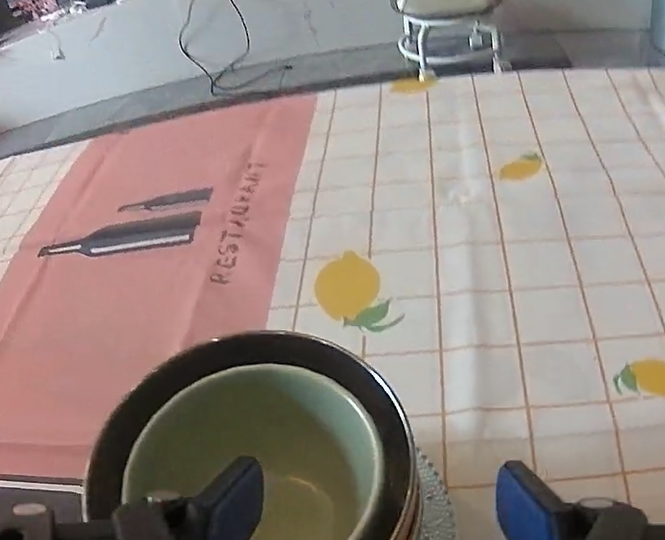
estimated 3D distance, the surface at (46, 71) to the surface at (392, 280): 182 centimetres
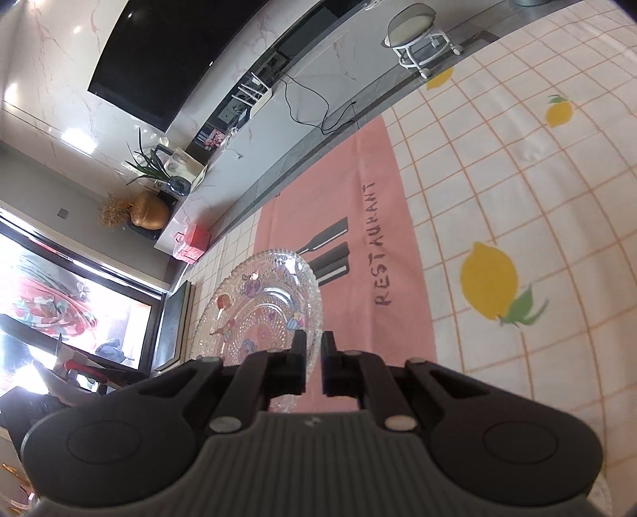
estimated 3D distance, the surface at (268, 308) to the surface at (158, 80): 185 centimetres
